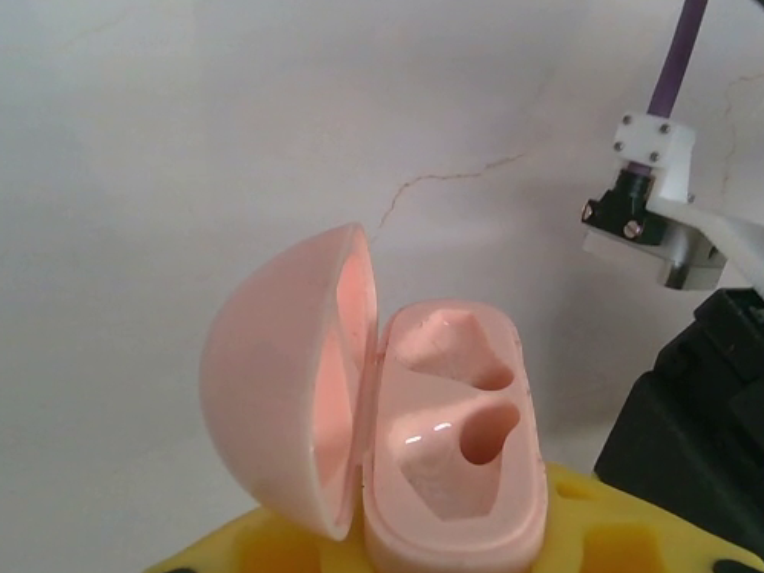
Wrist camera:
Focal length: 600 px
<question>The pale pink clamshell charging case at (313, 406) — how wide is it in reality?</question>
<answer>~0.043 m</answer>
